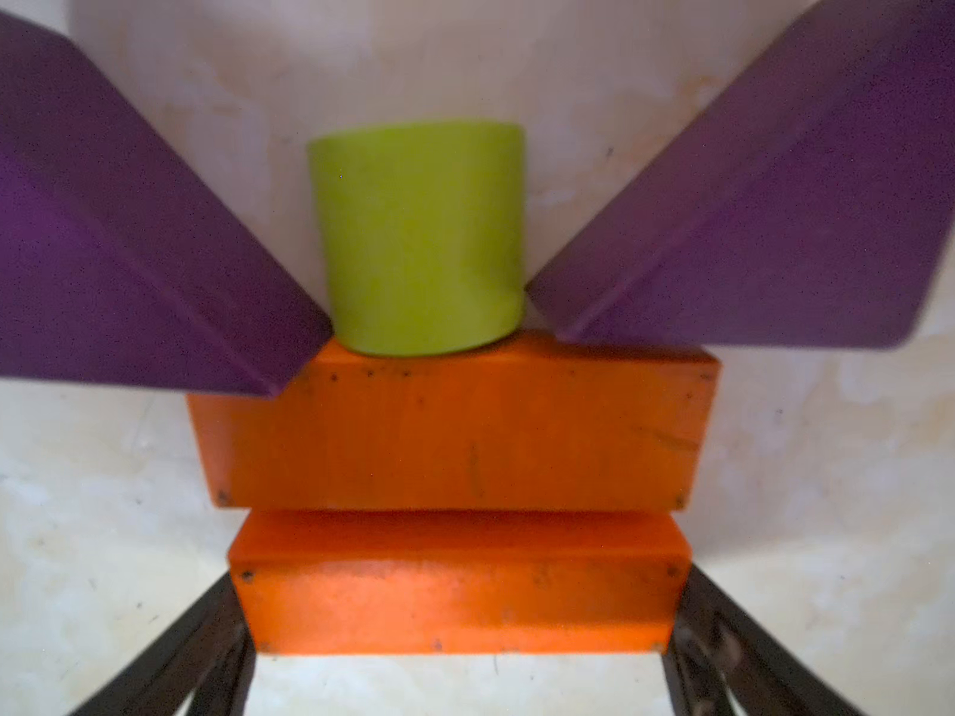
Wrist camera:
**Question:** Tearing strips off a print of this image starting at its top, which of the lime-green stub or the shorter orange block located at (459, 595) is torn away first?
**Answer:** the lime-green stub

**Question:** Tearing strips off a print of this image starting at its top, which of the shorter orange block located at (459, 595) or the lime-green stub is torn away first?
**Answer:** the lime-green stub

